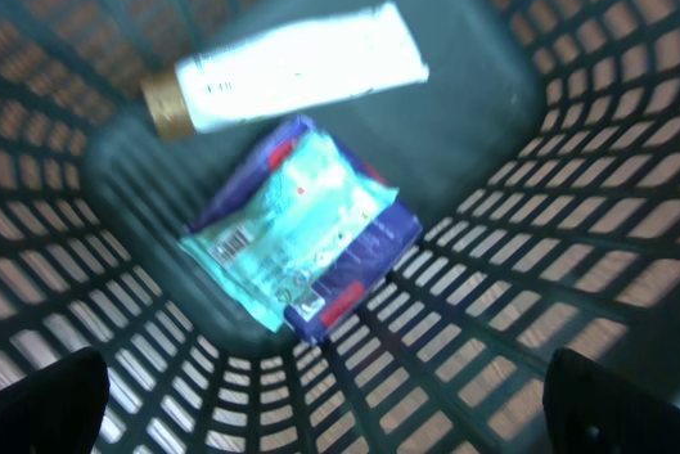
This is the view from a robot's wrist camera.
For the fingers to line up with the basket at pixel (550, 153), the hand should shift one hundred seventy-two millimetres right.
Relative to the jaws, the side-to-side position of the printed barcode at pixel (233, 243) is fifty-five millimetres left.
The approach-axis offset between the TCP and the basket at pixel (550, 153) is two hundred twenty-nine millimetres.
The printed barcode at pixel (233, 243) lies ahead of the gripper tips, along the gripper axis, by one hundred sixty-seven millimetres.
